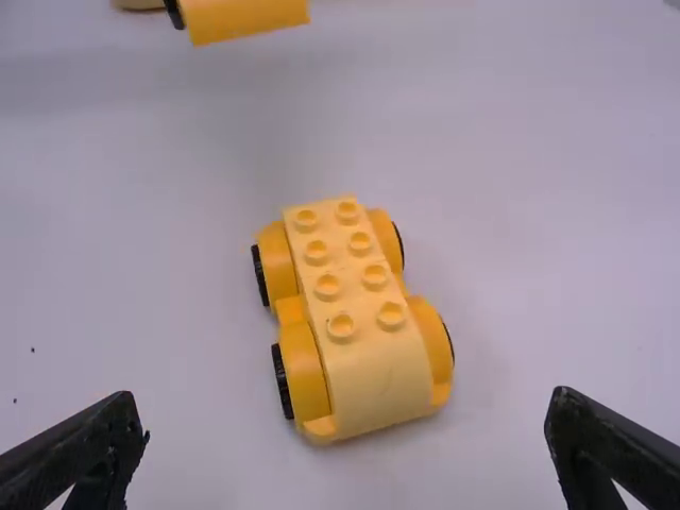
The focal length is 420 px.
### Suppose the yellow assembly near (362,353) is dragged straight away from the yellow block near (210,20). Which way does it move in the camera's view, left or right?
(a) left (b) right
b

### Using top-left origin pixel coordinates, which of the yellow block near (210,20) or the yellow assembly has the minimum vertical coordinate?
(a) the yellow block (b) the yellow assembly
a

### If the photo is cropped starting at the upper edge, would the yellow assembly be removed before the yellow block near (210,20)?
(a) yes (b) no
b

